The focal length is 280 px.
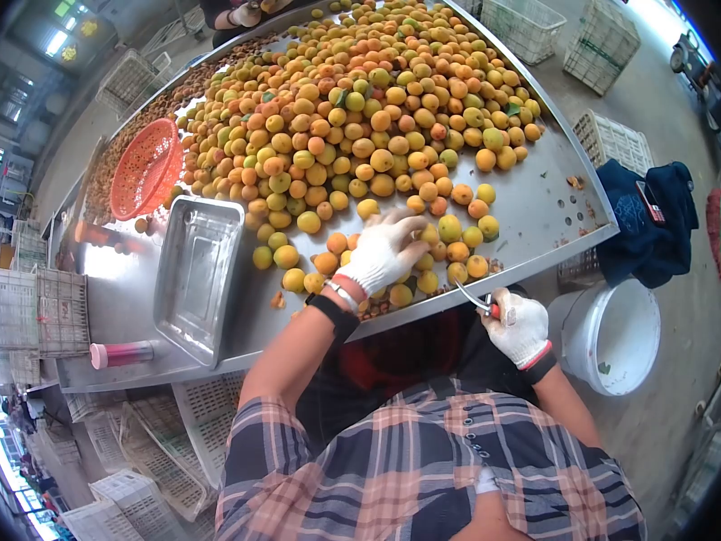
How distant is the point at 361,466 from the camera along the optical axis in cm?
21.6

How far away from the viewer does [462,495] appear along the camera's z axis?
152mm

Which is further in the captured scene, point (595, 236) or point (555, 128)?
point (555, 128)

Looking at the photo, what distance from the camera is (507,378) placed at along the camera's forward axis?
1.197 ft

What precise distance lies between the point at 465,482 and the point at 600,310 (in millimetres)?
556

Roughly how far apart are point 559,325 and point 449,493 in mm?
664

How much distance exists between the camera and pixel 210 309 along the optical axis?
54.6 centimetres

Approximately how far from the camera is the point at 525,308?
0.344m

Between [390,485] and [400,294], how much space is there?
0.326m

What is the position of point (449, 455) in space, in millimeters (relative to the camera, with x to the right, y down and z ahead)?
(81, 164, 197)

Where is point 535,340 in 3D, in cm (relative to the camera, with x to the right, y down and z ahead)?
(25.7, 10.2, 33.5)

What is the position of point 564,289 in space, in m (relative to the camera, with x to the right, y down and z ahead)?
(0.670, 0.060, 0.723)

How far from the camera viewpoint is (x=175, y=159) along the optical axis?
578 mm

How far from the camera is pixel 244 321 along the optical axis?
1.951 ft

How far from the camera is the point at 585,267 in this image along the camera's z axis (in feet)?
1.996

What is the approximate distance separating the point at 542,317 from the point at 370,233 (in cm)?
29.6

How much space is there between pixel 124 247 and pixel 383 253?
0.819 meters

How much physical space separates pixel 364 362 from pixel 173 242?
596 millimetres

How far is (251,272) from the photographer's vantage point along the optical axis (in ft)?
1.901
